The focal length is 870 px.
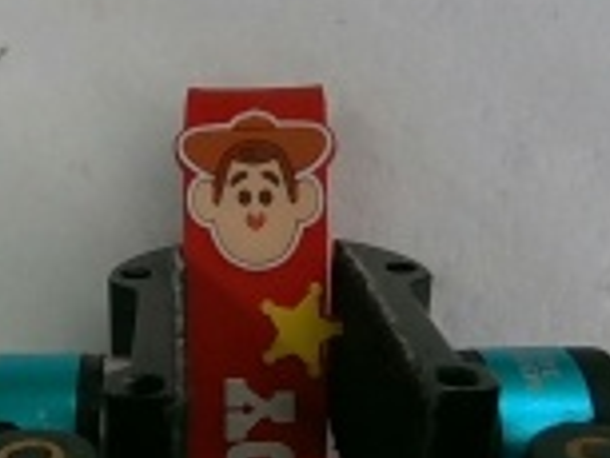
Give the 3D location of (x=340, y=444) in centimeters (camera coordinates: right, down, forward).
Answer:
(0.3, 2.2, 8.8)

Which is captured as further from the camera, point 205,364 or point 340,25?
point 340,25

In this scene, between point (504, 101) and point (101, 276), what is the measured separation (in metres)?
0.057

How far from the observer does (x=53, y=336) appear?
0.357 feet

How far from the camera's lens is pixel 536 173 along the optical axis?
0.117 meters

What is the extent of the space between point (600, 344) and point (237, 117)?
5.8cm

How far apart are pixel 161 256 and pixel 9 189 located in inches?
1.32

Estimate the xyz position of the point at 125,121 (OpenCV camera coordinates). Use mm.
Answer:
(-24, -14, 114)

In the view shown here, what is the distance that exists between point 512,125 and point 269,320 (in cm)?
5.1

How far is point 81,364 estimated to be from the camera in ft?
0.261

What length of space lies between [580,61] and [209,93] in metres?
0.057

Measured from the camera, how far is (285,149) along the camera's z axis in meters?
0.083

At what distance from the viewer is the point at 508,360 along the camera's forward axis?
0.270ft

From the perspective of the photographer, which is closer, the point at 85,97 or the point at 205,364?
the point at 205,364

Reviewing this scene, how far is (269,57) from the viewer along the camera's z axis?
0.384ft

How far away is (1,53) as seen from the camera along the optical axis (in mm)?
114

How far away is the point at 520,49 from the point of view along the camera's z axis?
120 mm

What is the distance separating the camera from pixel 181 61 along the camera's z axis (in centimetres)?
11.6

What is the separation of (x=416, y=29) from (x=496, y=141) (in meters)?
0.018

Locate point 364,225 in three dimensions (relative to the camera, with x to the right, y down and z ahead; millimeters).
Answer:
(7, 0, 115)
